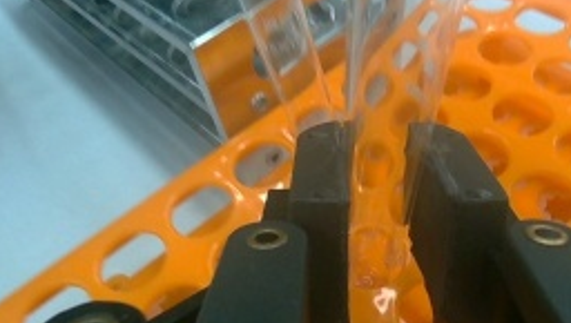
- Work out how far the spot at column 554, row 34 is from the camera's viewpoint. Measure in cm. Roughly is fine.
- roughly 16 centimeters
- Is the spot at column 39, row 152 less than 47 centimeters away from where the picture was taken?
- yes
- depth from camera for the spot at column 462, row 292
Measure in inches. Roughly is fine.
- roughly 3 inches
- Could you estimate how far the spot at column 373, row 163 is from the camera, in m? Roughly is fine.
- roughly 0.08 meters
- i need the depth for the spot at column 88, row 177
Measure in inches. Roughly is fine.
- roughly 9 inches
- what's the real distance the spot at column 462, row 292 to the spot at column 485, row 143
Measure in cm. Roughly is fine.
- roughly 7 centimeters
